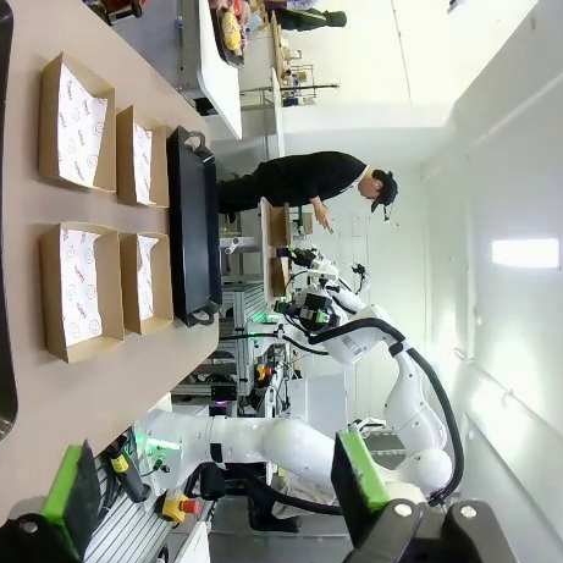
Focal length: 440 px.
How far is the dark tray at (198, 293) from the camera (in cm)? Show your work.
True size ~ 40.8 cm
Edge pixels: (189, 131), (198, 323)
Size in the image = sqrt((198 - 189)**2 + (323 - 131)**2) = 192 px
Depth = focal length * true size / size in the image = 440 * 40.8 / 192 = 93.5 cm
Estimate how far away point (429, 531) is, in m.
0.089
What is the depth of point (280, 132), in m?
4.171
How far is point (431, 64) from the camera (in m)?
3.650
